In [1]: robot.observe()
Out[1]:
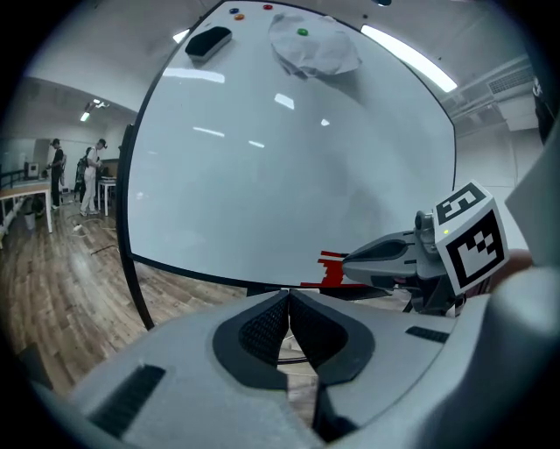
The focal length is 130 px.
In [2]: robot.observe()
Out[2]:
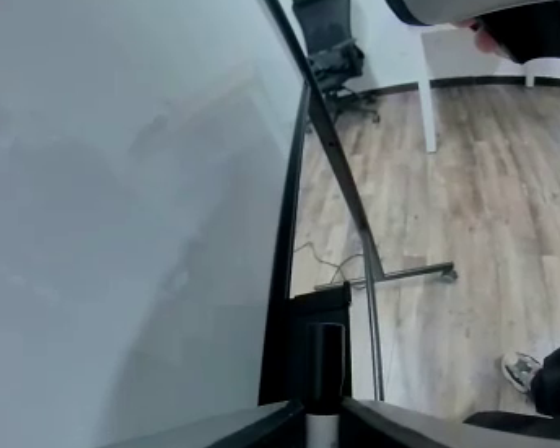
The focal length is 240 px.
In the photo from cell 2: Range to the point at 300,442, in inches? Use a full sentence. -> The estimated depth of the point at 300,442 from the camera is 3.1 inches.
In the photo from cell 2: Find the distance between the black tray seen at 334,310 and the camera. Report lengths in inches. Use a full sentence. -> The image puts the black tray seen at 334,310 at a depth of 5.4 inches.
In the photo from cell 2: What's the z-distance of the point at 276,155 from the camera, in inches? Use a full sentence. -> The distance between the camera and the point at 276,155 comes out to 8.9 inches.
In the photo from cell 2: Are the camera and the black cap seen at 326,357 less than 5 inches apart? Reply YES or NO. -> YES
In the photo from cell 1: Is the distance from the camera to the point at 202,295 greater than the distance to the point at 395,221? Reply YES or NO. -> YES
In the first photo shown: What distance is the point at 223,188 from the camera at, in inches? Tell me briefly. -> The camera depth at the point at 223,188 is 9.5 inches.
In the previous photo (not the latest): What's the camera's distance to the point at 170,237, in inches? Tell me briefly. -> The point at 170,237 sits 9.7 inches from the camera.
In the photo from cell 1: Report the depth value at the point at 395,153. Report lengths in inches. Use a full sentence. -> In camera coordinates, the point at 395,153 has a depth of 11.0 inches.
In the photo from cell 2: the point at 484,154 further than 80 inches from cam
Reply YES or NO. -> NO
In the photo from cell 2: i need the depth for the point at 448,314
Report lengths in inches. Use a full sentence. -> The distance between the lens and the point at 448,314 is 30.6 inches.
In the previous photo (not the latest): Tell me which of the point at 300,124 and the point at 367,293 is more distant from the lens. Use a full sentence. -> From the camera's viewpoint, the farther of the point at 300,124 and the point at 367,293 is the point at 367,293.
